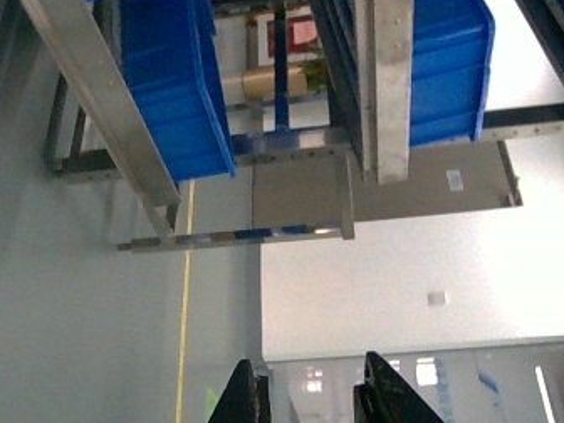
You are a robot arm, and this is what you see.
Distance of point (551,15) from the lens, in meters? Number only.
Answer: 1.91
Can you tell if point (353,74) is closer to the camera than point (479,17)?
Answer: Nope
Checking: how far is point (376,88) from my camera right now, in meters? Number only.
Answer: 1.34
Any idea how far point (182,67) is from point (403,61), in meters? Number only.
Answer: 0.46
